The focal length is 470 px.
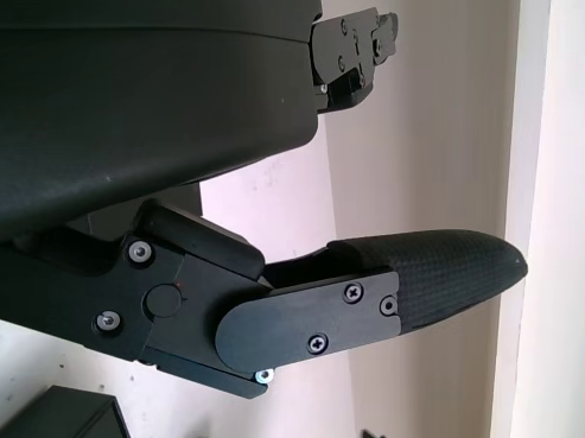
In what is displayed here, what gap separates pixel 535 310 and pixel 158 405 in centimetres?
34.2

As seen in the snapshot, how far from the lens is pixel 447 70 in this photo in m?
0.36

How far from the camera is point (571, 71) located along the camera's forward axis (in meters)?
0.34

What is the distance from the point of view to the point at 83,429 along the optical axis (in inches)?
5.17

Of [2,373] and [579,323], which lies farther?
[579,323]

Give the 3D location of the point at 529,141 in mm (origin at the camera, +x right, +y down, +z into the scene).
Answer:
(166, -54, 333)

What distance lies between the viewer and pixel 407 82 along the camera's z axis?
1.220 feet

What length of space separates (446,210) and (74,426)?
1.076 ft

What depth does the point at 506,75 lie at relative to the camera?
33.6 cm

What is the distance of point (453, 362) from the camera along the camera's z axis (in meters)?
0.44

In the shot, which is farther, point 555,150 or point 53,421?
point 555,150

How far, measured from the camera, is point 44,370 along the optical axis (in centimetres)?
15.0

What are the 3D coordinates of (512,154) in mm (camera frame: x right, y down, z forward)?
(157, -46, 340)

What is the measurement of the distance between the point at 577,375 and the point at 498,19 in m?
0.33

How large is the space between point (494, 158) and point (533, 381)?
0.23 metres

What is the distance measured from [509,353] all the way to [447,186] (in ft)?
0.50

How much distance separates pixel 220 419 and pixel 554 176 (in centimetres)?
30.3

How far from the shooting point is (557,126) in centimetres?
35.0

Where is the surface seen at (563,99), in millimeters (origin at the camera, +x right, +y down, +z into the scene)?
(194, -86, 343)

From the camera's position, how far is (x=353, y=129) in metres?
0.40

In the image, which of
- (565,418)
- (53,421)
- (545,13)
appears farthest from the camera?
(565,418)

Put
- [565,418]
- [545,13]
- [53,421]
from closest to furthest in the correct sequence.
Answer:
[53,421] < [545,13] < [565,418]
